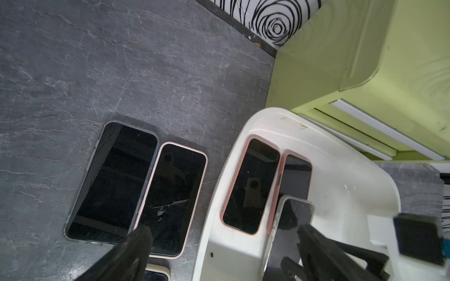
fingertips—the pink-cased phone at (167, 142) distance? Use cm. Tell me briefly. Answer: Measured at the fingertips, my distance to the pink-cased phone at (167, 142) is 17.3 centimeters.
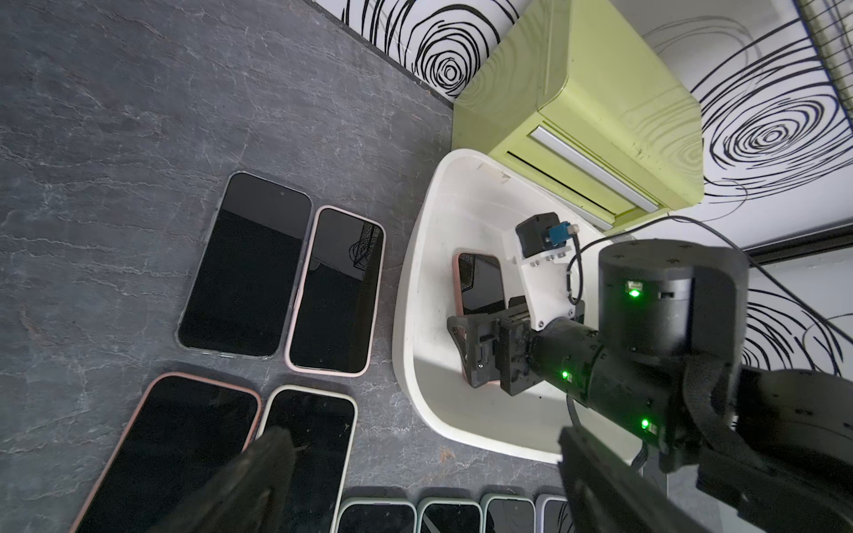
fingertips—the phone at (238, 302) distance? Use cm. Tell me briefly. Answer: Measured at the fingertips, my distance to the phone at (238, 302) is 21.5 centimeters.
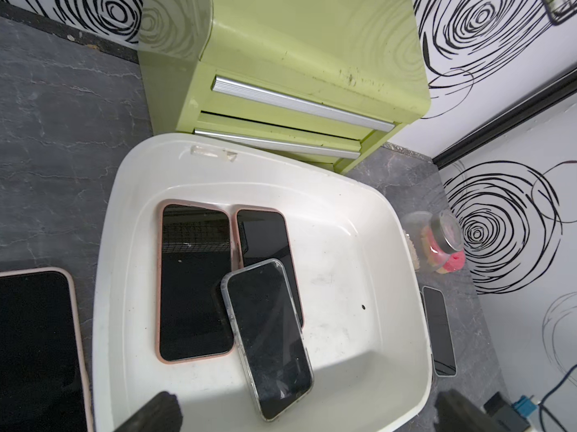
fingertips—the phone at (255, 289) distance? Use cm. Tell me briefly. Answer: Measured at the fingertips, my distance to the phone at (255, 289) is 22.1 centimeters.
